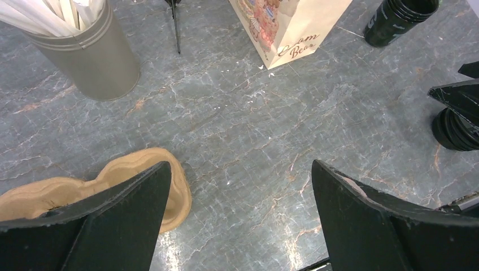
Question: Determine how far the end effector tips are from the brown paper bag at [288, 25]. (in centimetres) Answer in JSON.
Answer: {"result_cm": 28.8}

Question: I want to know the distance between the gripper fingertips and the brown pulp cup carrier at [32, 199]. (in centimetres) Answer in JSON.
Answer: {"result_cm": 28.0}

